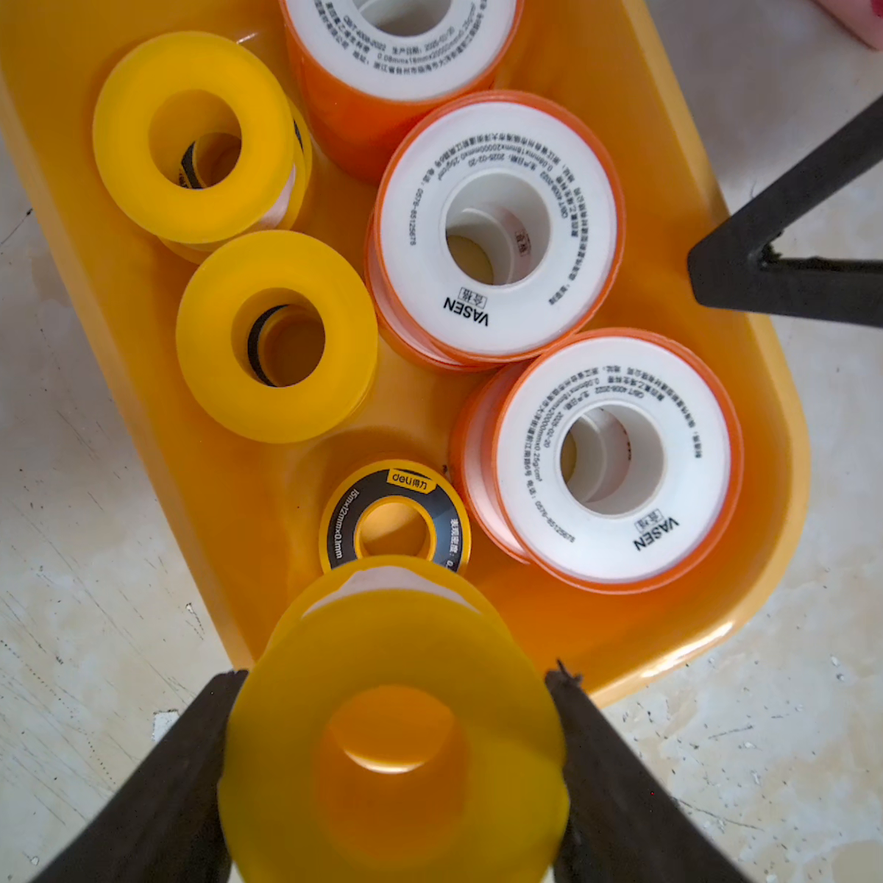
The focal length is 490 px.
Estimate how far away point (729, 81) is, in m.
0.190
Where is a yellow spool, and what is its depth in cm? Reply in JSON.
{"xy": [273, 268], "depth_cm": 14.0}
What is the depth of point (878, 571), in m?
0.198
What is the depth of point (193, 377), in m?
0.138
